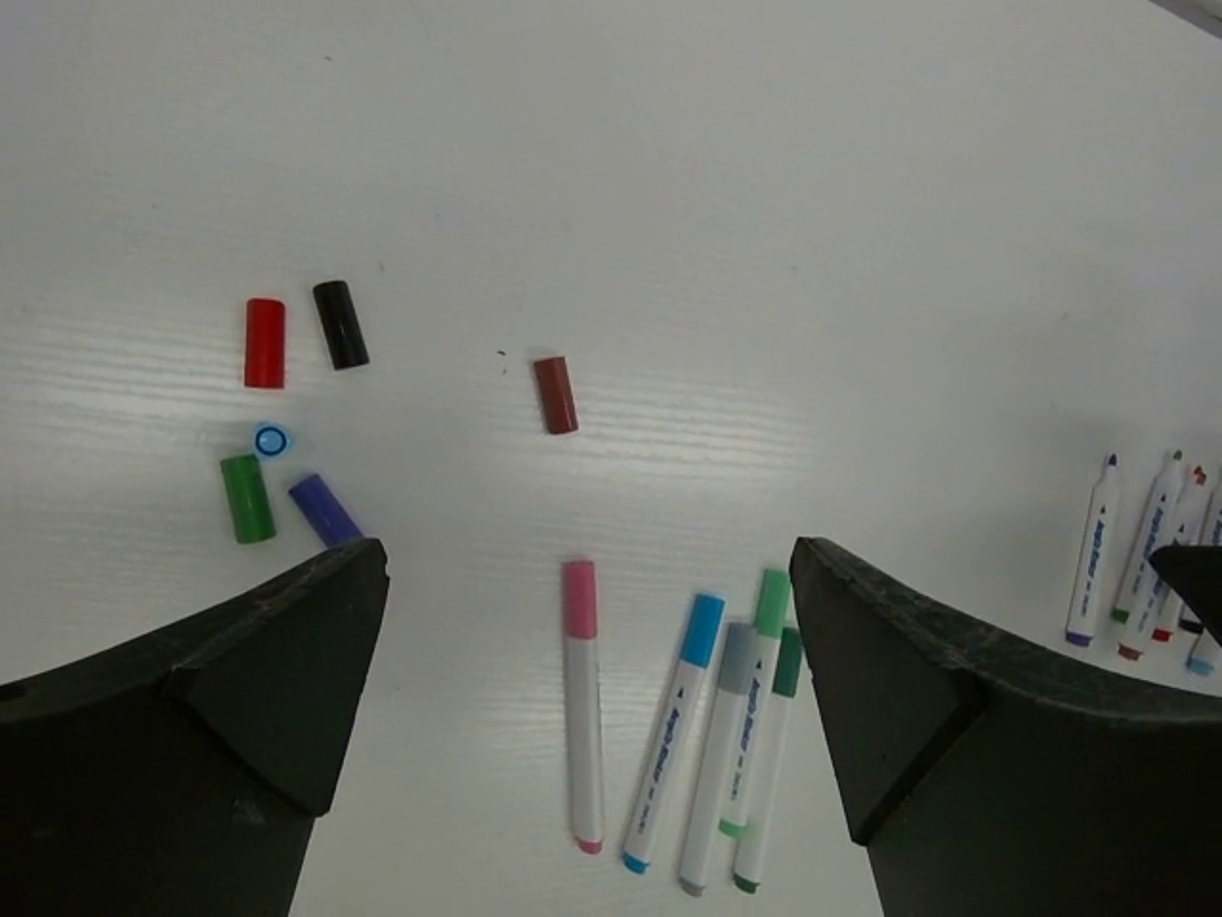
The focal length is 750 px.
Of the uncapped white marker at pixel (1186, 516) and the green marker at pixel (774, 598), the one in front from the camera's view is the green marker.
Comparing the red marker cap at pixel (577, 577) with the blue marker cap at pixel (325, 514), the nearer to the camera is the blue marker cap.
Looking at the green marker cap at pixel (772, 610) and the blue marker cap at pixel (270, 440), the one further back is the green marker cap.
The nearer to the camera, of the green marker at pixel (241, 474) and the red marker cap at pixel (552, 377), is the green marker.
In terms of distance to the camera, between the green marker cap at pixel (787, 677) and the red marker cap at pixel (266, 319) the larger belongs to the green marker cap.
